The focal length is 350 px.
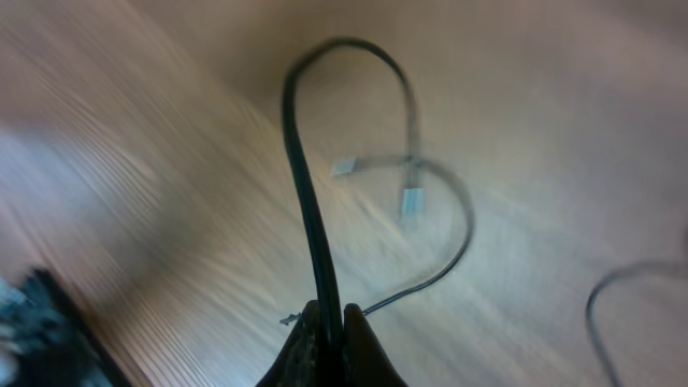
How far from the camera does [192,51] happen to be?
1.709 ft

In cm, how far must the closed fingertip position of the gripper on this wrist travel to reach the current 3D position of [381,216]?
32.4

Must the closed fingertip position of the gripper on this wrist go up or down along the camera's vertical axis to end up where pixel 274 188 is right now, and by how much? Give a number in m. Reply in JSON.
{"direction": "up", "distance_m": 0.039}

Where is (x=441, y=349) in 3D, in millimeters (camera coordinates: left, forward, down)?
(-108, 373, 170)

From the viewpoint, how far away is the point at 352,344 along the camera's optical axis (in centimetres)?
6.9

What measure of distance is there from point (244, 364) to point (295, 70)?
382 millimetres

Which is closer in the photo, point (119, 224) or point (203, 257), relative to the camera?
point (203, 257)

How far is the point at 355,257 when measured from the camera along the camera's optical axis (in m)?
0.41

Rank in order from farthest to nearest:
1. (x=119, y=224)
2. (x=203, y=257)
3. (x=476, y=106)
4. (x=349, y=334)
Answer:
(x=119, y=224) > (x=203, y=257) > (x=476, y=106) > (x=349, y=334)

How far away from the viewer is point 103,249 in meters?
0.48

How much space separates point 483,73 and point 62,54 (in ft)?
2.17

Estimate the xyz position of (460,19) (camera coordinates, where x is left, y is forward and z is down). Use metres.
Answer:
(-0.154, 0.446, -0.221)

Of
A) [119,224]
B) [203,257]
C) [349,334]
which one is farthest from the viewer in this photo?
[119,224]

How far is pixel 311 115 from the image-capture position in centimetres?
46.0

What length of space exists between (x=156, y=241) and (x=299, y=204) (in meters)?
0.21

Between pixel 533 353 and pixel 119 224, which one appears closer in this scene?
pixel 533 353

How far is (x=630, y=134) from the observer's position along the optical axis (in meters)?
0.38

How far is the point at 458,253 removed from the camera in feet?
1.28

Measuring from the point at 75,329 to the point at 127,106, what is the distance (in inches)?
12.48

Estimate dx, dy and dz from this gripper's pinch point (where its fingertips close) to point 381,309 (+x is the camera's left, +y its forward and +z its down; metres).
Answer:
(-0.046, 0.299, 0.098)

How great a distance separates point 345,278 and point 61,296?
39.4cm

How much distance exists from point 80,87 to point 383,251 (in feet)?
1.78

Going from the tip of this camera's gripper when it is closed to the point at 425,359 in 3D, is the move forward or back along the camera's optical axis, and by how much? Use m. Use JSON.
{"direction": "forward", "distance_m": 0.279}

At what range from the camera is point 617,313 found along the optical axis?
13.67 inches

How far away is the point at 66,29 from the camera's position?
58.5cm

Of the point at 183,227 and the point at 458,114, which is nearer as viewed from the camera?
the point at 458,114

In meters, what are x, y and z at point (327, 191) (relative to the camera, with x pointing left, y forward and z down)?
(0.017, 0.434, 0.000)
